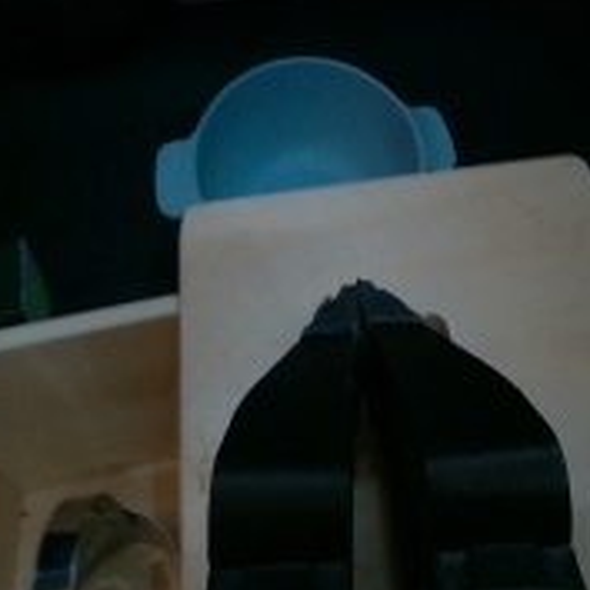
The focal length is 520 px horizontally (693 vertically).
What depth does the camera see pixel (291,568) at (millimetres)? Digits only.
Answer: 72
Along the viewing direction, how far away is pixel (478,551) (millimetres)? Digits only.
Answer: 71
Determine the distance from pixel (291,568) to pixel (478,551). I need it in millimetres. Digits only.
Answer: 25
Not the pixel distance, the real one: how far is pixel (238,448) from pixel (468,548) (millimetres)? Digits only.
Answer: 34
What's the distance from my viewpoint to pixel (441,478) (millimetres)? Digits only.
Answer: 72
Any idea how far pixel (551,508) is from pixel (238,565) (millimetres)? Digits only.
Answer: 43
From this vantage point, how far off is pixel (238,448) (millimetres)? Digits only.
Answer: 77
